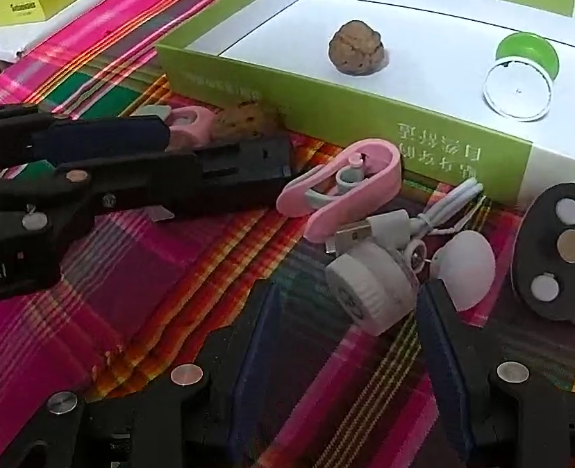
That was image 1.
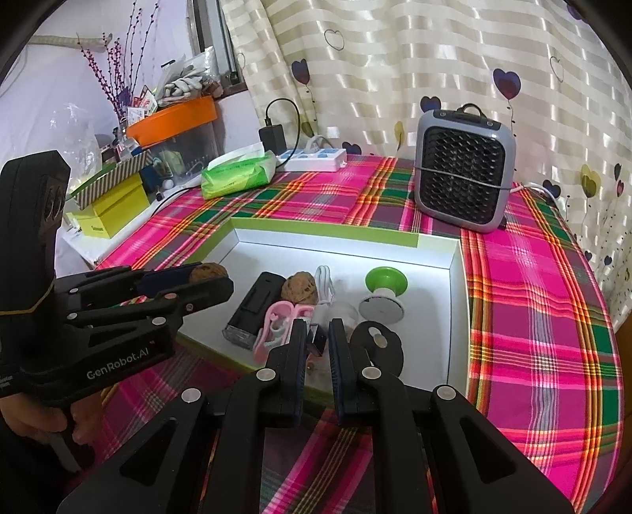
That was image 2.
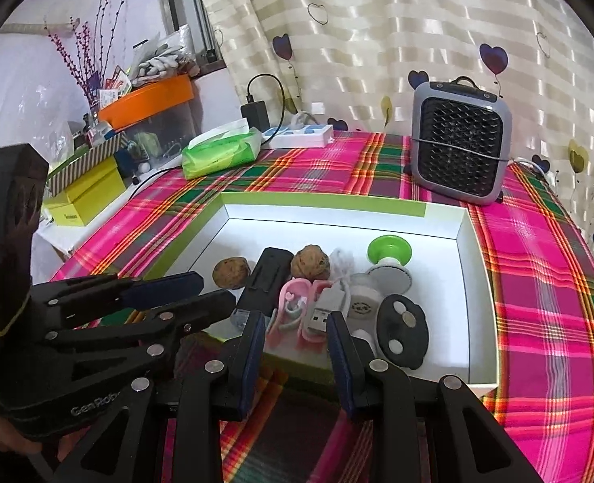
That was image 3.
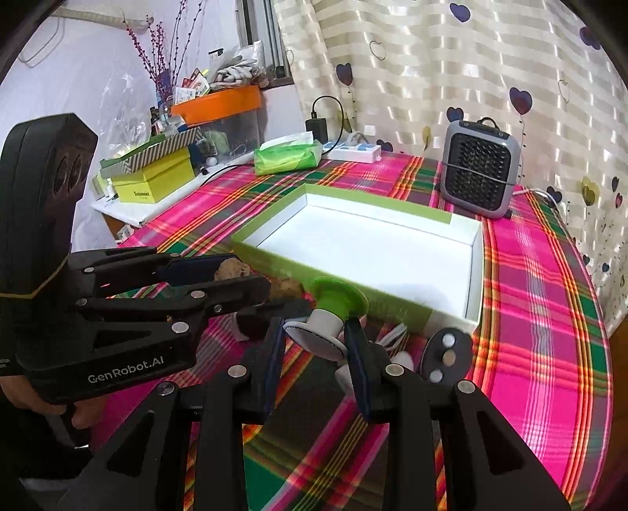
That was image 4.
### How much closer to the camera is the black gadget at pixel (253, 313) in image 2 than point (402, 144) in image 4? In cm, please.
34.4 centimeters

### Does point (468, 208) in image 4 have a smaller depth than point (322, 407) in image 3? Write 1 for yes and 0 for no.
0

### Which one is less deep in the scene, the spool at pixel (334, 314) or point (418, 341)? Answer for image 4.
the spool at pixel (334, 314)

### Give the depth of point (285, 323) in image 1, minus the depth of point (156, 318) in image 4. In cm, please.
5.8 centimeters

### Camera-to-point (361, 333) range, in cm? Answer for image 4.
10.0 centimeters

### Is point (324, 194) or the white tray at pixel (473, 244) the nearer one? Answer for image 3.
the white tray at pixel (473, 244)

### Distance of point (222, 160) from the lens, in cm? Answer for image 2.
39.4 centimeters

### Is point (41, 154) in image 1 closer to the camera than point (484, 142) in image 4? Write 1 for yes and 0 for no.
1

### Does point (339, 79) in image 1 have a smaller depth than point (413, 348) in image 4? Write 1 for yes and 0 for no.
0

